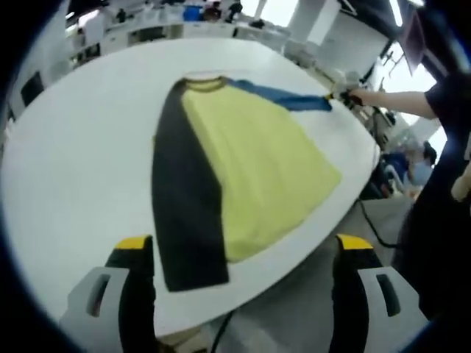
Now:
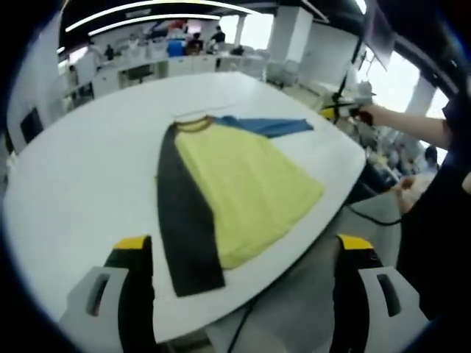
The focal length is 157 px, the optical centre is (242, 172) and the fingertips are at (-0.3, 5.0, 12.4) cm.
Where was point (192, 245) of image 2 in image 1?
[192, 227]
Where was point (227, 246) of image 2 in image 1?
[234, 233]
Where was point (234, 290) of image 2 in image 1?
[238, 287]
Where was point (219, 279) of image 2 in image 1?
[223, 273]
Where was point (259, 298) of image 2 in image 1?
[259, 297]
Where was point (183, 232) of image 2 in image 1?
[183, 208]
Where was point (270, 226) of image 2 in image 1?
[285, 212]
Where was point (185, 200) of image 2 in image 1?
[188, 167]
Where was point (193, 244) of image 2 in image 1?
[193, 226]
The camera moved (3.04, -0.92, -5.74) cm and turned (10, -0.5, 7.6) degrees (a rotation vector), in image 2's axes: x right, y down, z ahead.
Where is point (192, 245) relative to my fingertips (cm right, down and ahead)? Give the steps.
In image 1: (192, 227)
Lens distortion: too large to triangulate
Depth ~ 23.9 cm
Right of the camera ~ -8.5 cm
Down from the camera ~ 12.7 cm
From the fingertips = (right, down, depth) - fingertips = (-8.5, 12.7, 23.9) - (-0.3, 5.0, 12.4) = (-8.2, 7.7, 11.5) cm
Would the fingertips close on that exact spot? no
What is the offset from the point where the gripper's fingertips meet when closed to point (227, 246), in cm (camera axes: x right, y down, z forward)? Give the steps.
In image 1: (234, 233)
Lens distortion: too large to triangulate
Depth ~ 25.1 cm
Right of the camera ~ -2.6 cm
Down from the camera ~ 13.0 cm
From the fingertips = (right, down, depth) - fingertips = (-2.6, 13.0, 25.1) - (-0.3, 5.0, 12.4) = (-2.3, 8.0, 12.7) cm
Would the fingertips close on that exact spot? no
